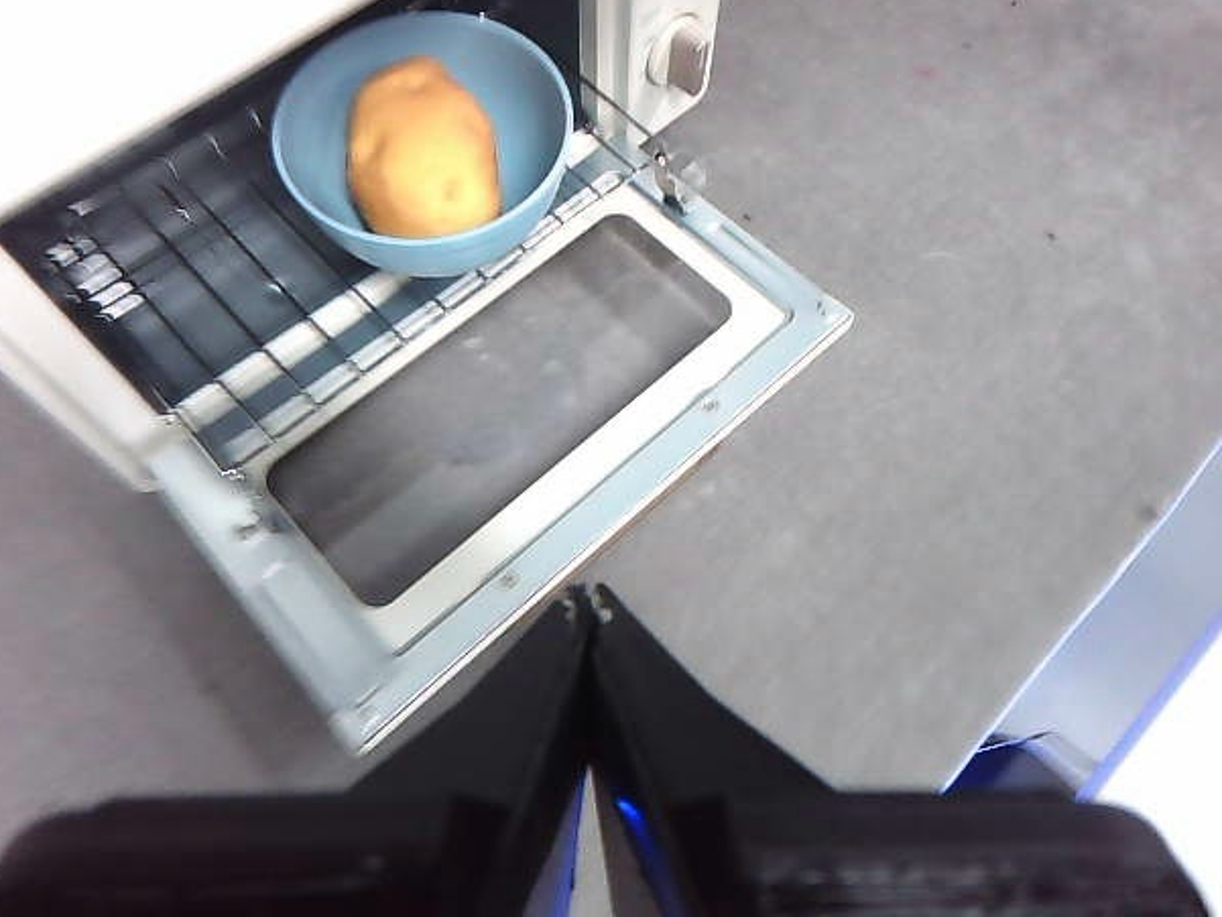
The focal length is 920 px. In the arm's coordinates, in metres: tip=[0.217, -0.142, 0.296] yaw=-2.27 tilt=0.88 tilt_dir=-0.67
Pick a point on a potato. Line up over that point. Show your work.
Potato: pixel (419, 147)
Going straight down, the gripper lands at: (620, 857)
Gap right in the image ≈ -0.076 m
Gap up in the image ≈ 0.265 m
Image right, in the arm's axes = (cos(yaw), sin(yaw)) = (cos(-2.27), sin(-2.27)) = (-0.644, -0.765)
Image up, in the arm's axes = (-sin(yaw), cos(yaw)) = (0.765, -0.644)
Move = gap right × image right + gap up × image up = -0.076 × (-0.644, -0.765) + 0.265 × (0.765, -0.644) = (0.252, -0.113) m
New position = tip + move = (0.217, -0.142) + (0.252, -0.113) = (0.469, -0.255) m
Length of the move = √(0.252² + (-0.113)²) = 0.276 m
Lined up to begin with (within 0.02 m)? 0.276 ≥ 0.02, so no
